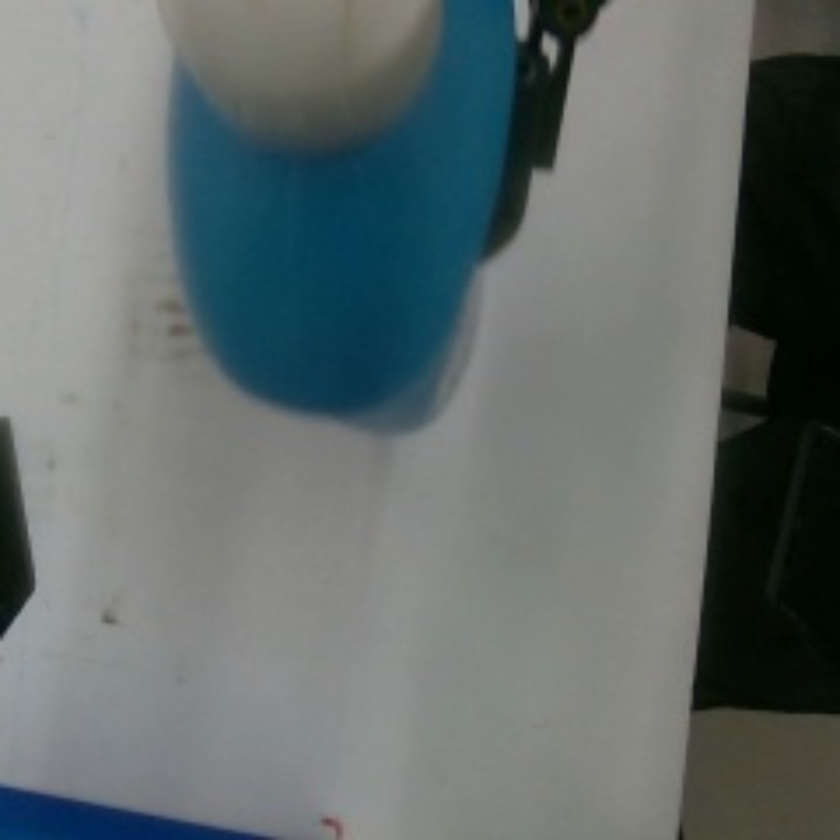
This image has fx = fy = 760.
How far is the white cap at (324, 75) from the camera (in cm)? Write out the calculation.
True span ≈ 2.8 cm
Edges: (194, 75), (428, 75)
Span in the image = 428 - 194 = 234 px
Depth = focal length × true span / span in the image = 760 × 2.8 / 234 = 9.1 cm
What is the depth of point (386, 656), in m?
0.333
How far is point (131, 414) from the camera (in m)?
0.350
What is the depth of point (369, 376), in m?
0.122
